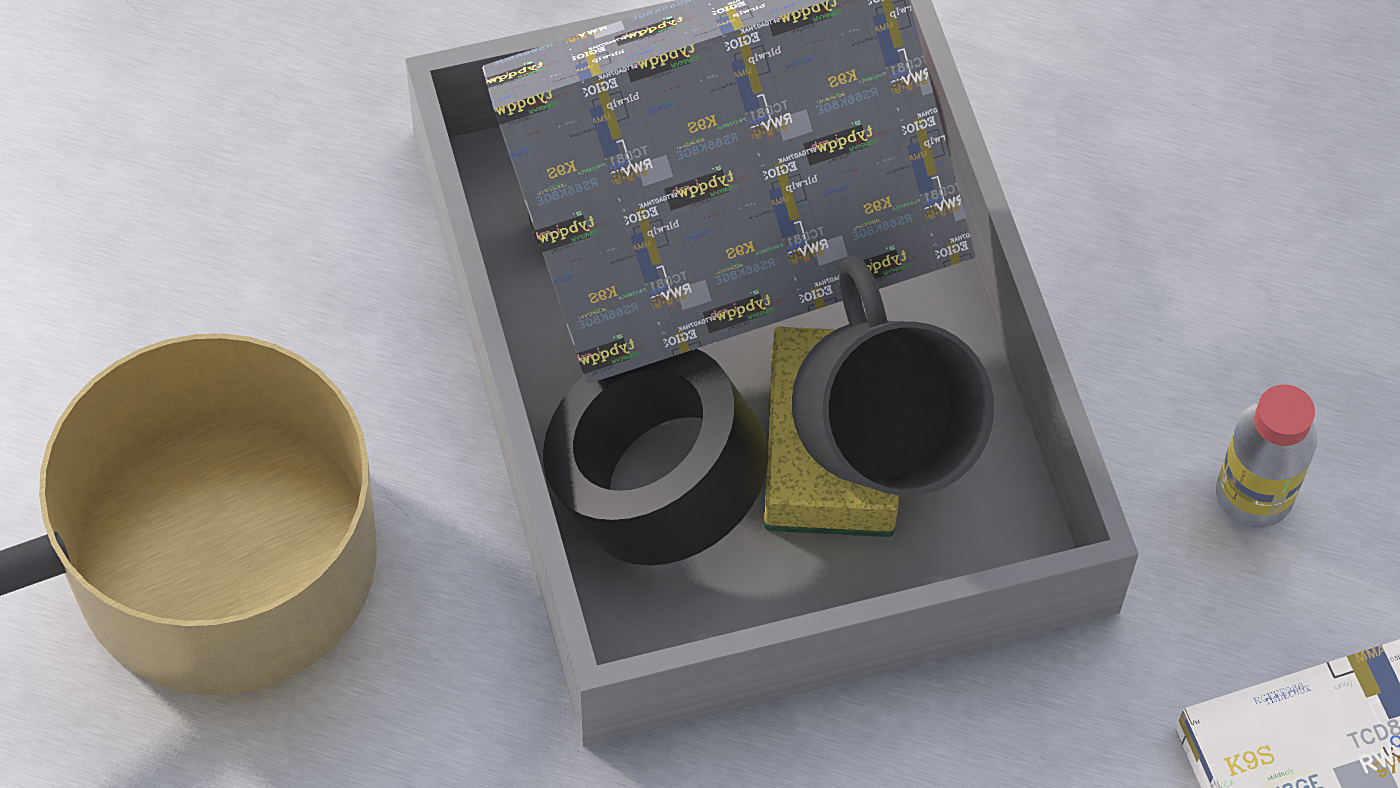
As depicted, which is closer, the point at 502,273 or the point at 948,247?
the point at 948,247

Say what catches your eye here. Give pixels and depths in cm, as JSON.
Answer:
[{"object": "bottle", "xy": [1268, 457], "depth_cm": 169.6}, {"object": "pot", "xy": [207, 513], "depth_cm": 174.8}]

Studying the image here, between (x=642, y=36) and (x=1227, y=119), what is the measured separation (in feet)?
1.348

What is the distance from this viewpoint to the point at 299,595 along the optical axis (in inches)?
64.14

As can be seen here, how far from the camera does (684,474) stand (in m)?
1.673

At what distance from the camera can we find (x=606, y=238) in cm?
167.5

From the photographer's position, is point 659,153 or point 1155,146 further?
point 1155,146

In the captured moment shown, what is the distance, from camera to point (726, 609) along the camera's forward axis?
5.667 ft

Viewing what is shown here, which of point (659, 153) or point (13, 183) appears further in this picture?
point (13, 183)

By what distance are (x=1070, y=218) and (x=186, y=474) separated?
20.71 inches

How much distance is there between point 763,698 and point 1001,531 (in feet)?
0.543

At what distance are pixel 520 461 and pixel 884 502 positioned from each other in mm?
198

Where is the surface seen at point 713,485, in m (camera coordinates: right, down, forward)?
(0.007, 0.048, 1.675)

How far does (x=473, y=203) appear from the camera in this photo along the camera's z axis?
1847mm

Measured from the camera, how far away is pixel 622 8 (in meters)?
1.917

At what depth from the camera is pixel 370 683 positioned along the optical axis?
170.7cm

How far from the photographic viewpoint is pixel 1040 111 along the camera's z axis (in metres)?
1.887

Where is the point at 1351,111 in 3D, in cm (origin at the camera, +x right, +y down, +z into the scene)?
(38.5, -16.7, 189.0)
